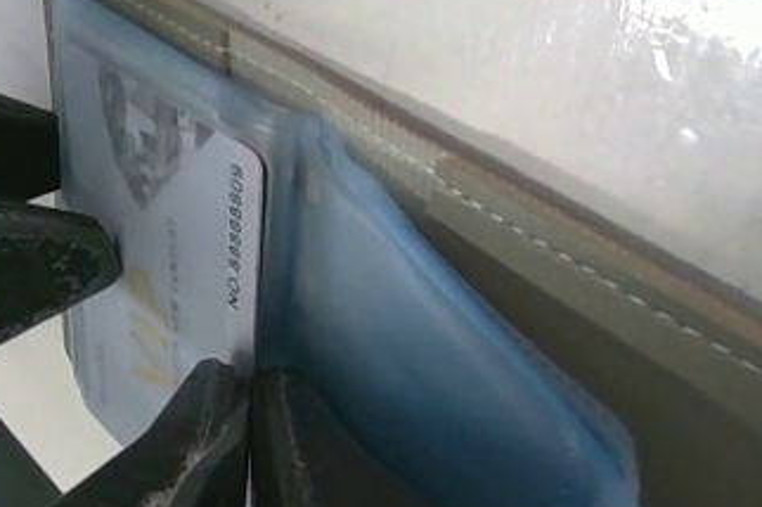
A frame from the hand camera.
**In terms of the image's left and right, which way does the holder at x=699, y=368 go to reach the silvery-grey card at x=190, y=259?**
left

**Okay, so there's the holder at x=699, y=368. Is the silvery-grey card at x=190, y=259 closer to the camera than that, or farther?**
farther

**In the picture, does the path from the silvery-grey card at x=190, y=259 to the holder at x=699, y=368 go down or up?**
down

